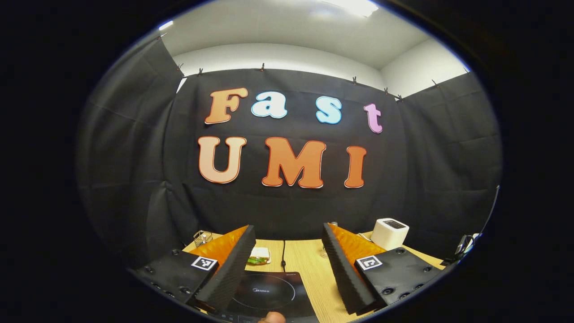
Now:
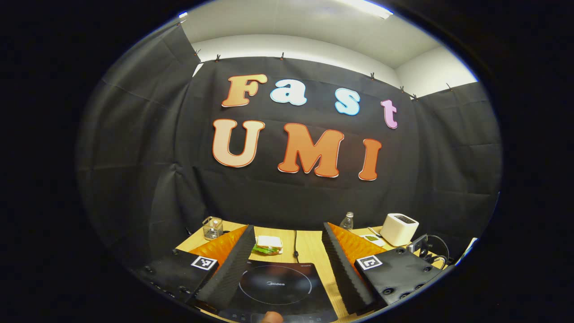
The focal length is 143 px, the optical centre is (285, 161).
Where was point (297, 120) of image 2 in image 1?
[278, 133]
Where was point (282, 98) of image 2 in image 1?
[262, 112]
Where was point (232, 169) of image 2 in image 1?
[219, 185]
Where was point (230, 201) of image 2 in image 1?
[220, 215]
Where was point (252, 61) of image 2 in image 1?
[233, 74]
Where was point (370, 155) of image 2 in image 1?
[355, 163]
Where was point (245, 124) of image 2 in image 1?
[227, 140]
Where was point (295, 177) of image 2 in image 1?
[279, 190]
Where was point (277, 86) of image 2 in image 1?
[257, 99]
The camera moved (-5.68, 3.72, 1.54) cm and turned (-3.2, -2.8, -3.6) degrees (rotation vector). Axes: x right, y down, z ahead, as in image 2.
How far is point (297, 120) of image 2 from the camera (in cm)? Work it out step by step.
Match in image 1: (278, 133)
Lens distortion: too large to triangulate
Depth by eye ≈ 78.7 cm
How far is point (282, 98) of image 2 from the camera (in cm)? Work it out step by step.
Match in image 1: (262, 112)
Lens distortion: too large to triangulate
Depth by eye ≈ 78.7 cm
